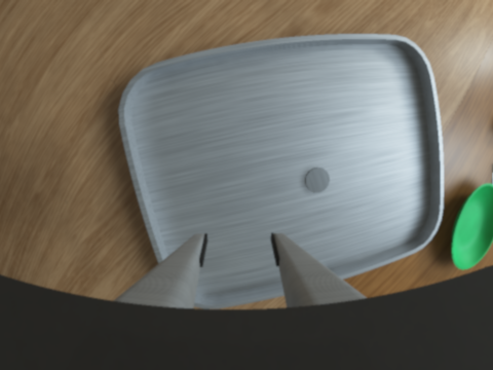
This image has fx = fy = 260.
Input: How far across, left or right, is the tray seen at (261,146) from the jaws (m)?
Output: 0.019m right
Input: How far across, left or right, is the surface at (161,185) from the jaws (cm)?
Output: 6.7cm left
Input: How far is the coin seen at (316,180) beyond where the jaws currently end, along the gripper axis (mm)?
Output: 109mm
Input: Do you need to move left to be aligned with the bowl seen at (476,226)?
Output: no
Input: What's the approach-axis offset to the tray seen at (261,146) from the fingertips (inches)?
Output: 4.5in
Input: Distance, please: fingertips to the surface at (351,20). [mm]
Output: 228mm
